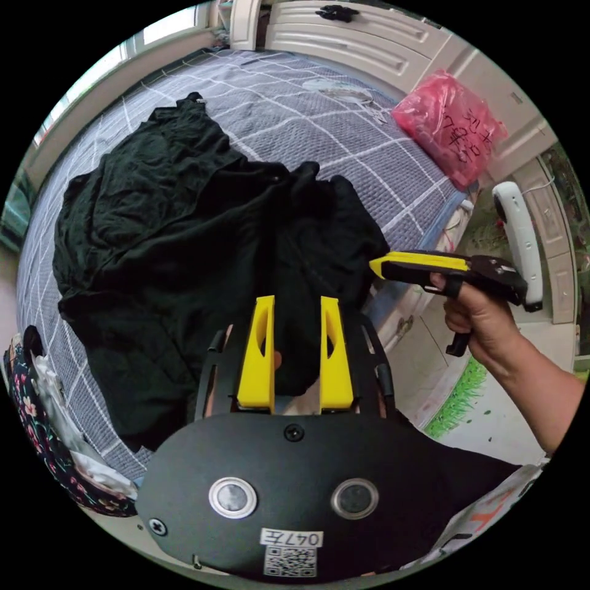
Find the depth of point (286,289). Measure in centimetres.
around 20.6cm
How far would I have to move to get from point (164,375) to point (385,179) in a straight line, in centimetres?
around 50.5cm
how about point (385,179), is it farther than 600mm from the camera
no
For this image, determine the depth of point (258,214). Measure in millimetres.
around 204mm
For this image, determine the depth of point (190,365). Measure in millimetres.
around 186mm
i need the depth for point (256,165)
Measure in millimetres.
around 200mm
